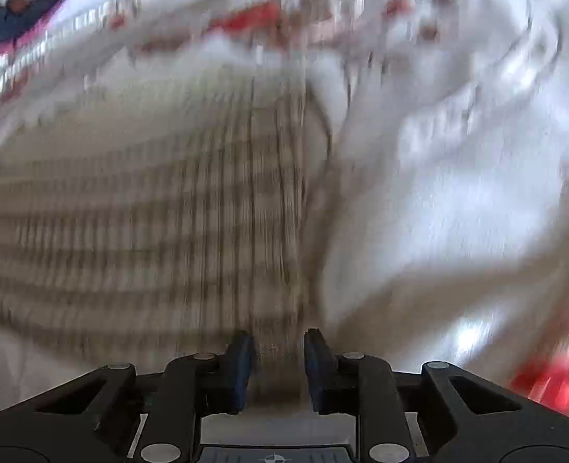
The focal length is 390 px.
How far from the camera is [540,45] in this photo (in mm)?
226

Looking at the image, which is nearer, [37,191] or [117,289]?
[117,289]

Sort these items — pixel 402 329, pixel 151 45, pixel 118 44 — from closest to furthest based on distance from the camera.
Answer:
pixel 402 329 → pixel 151 45 → pixel 118 44

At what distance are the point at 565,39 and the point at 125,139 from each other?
0.375 meters

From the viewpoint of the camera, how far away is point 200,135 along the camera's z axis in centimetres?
26.6

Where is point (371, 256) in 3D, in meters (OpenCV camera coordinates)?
(0.044, 0.012, 0.196)

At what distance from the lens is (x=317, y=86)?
269mm

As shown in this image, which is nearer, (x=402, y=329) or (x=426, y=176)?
(x=402, y=329)

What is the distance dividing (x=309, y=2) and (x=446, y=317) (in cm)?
34.8

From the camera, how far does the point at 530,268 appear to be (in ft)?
0.531

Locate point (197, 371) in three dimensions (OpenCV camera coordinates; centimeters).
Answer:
(-2.0, 3.2, 8.4)

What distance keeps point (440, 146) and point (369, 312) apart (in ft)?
0.358

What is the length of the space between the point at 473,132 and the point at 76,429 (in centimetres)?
23.6

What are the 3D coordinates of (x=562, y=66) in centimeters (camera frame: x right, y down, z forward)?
(20.3, -12.2, 21.3)

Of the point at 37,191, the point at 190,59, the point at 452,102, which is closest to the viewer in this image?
the point at 452,102

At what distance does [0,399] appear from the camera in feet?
0.642

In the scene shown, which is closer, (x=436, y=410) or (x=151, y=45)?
(x=436, y=410)

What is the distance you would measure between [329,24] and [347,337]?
11.04 inches

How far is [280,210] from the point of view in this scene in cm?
21.6

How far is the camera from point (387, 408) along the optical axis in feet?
0.224

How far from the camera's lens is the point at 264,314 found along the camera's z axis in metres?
0.183

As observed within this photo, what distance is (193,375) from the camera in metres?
0.081

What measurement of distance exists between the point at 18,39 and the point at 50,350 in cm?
117.6
